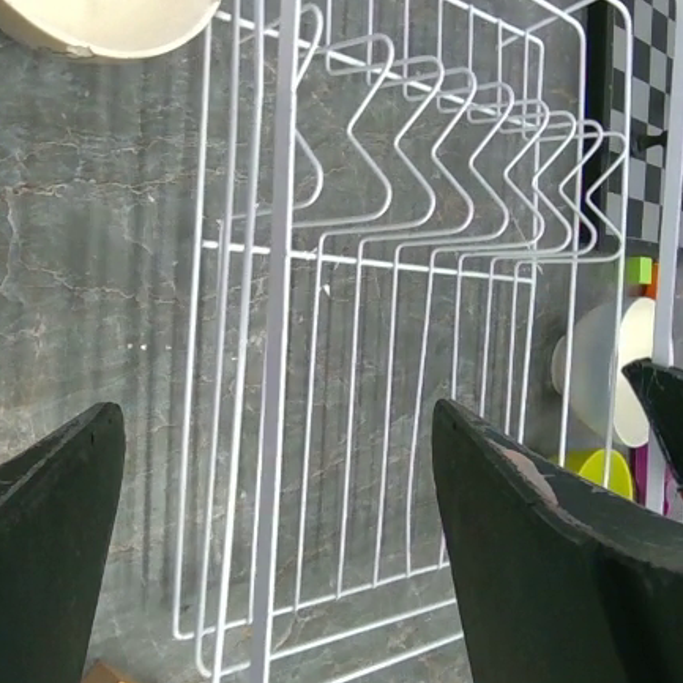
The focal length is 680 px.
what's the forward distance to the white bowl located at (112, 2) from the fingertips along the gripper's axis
about 19.9 cm
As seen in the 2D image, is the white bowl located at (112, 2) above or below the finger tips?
above
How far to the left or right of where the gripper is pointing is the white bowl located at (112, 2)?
left: 6.7 cm
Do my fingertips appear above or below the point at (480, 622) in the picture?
above
